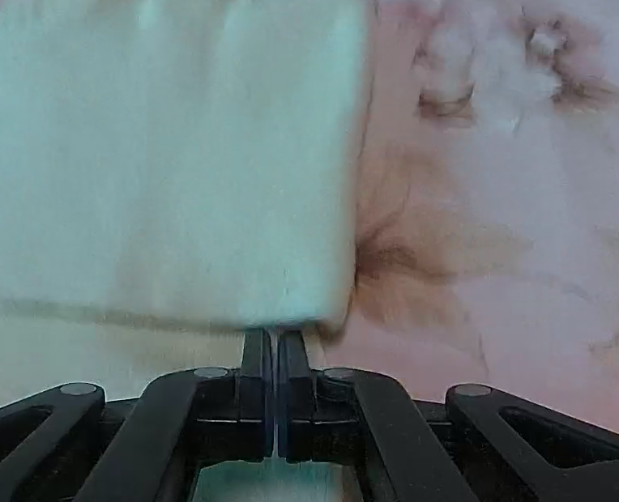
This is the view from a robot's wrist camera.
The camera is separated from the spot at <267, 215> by 176 mm.
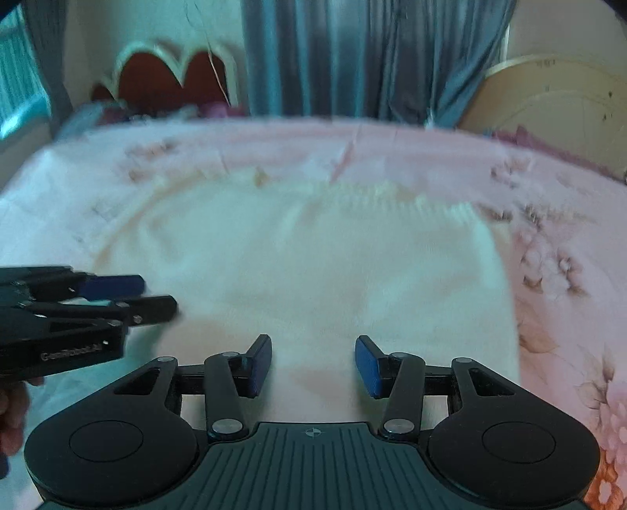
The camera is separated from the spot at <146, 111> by 1523 mm.
